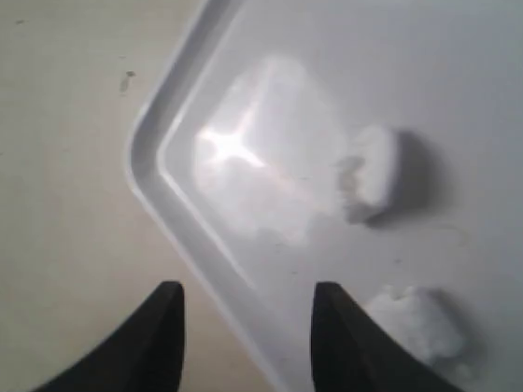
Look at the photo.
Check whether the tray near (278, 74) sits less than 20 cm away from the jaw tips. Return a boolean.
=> True
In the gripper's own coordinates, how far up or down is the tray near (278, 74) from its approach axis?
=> Up by 4.9 cm
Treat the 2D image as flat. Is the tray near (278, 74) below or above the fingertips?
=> Above
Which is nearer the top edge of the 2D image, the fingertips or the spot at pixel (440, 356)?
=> The fingertips
